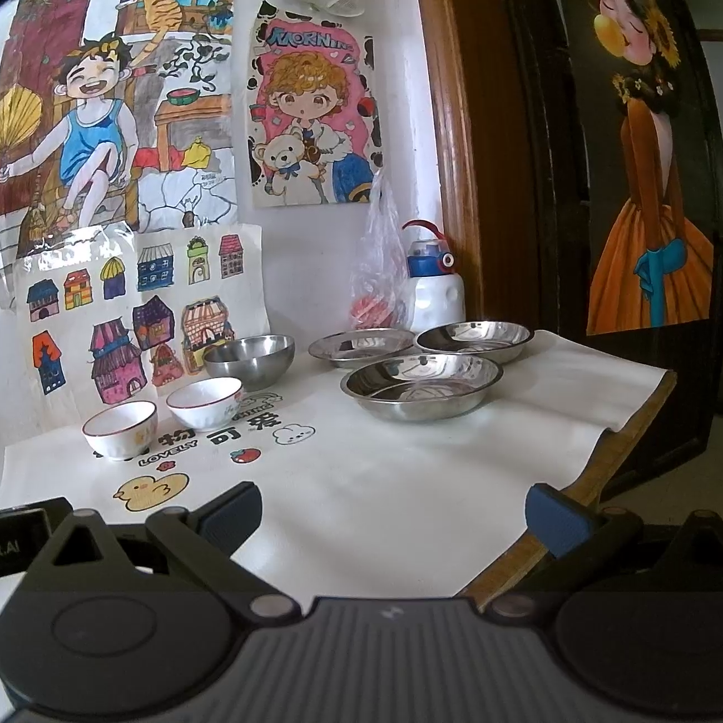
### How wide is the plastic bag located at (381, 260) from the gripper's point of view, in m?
Approx. 0.080 meters.

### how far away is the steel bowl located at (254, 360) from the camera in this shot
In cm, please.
Approx. 47.5 centimeters.

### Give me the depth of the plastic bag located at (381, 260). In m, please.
Approx. 0.615 meters.

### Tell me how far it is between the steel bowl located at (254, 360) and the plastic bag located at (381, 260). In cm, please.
Approx. 26.1 centimeters.

